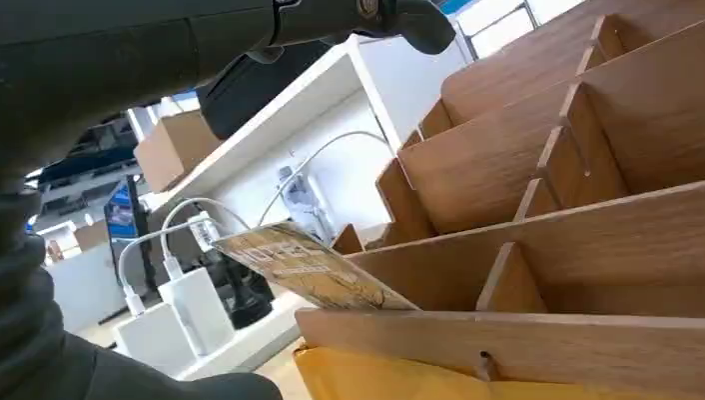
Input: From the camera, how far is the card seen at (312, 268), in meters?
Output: 0.135
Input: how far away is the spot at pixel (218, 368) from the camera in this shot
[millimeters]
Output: 329
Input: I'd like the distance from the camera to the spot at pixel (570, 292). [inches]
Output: 4.9
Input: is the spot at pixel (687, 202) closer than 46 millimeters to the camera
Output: no
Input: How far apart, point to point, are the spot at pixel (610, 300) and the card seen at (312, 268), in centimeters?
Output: 8.3
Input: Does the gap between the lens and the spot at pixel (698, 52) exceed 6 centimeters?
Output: yes
